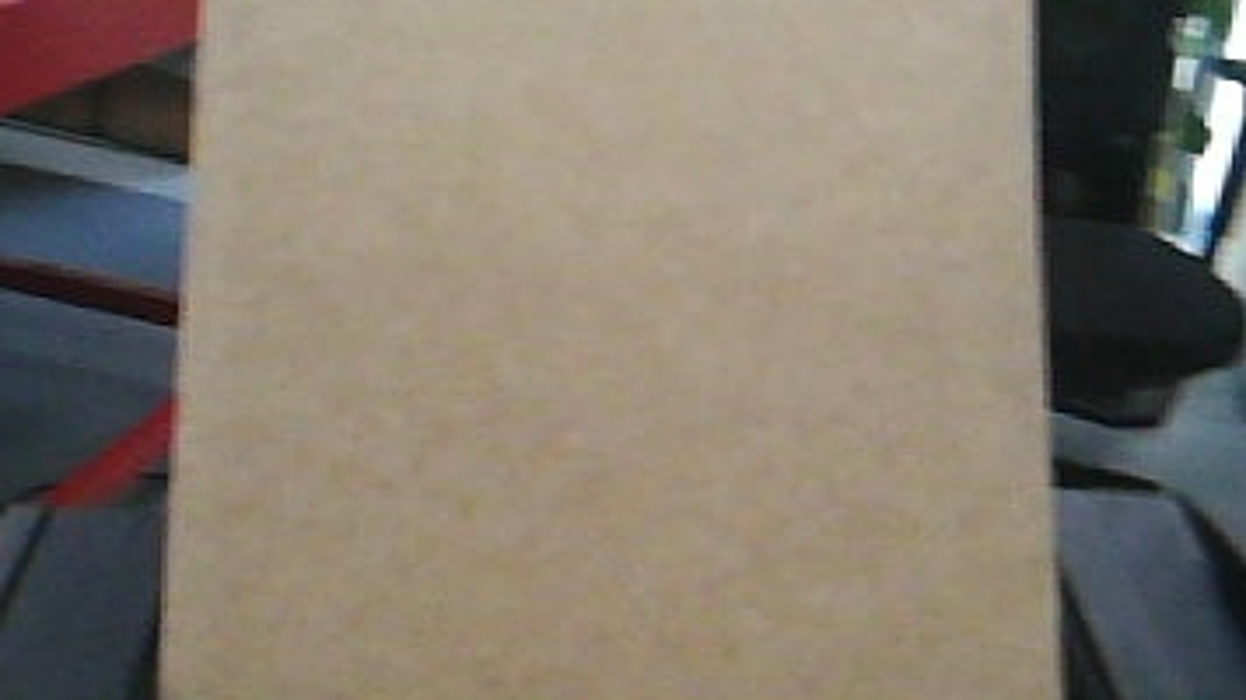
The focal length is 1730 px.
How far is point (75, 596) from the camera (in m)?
0.092
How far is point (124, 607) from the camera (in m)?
0.091
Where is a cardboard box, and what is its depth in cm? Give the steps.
Pixel: (607, 61)
Endpoints: (197, 199), (1034, 199)
Apparent size = 1034 - 197 = 837 px
Physical size ≈ 4.5 cm
Depth = focal length * physical size / apparent size = 1730 * 4.5 / 837 = 9.3 cm
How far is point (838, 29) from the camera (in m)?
0.093
